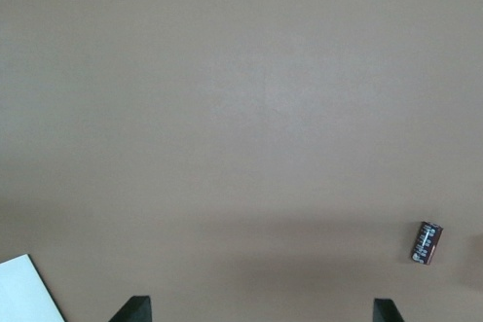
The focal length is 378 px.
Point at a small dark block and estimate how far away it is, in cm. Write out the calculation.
Position in the image: (427, 243)
Endpoints: (419, 262), (432, 223)
Span in the image = √((432 − 419)² + (262 − 223)²) = 41 px
Physical span ≈ 6.2 cm
Depth = focal length × physical span ÷ span in the image = 378 × 6.2 ÷ 41 = 57.2 cm
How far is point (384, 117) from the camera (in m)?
0.581
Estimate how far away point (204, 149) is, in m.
0.589
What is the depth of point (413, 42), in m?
0.571
